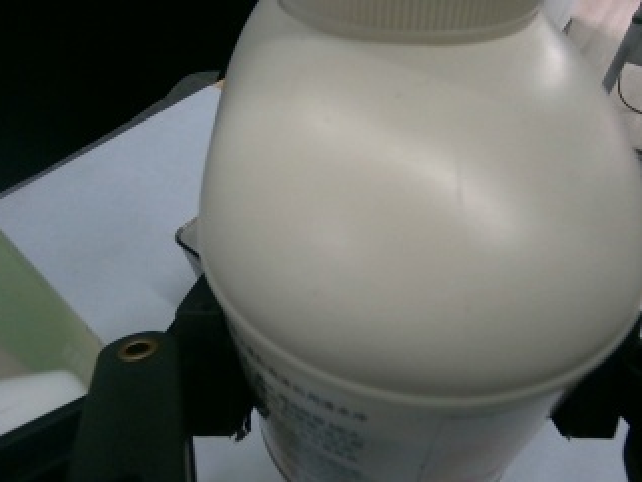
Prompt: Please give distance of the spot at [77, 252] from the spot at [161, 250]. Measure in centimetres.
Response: roughly 8.0 cm

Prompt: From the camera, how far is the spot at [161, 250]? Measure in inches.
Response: Somewhere near 16.5 in.

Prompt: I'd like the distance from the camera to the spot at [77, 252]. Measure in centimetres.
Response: About 42.3 cm from the camera.

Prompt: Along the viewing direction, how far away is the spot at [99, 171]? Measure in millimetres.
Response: Its depth is about 498 mm.

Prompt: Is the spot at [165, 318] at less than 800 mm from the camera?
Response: Yes.

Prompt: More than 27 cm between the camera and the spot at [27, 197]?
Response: Yes.

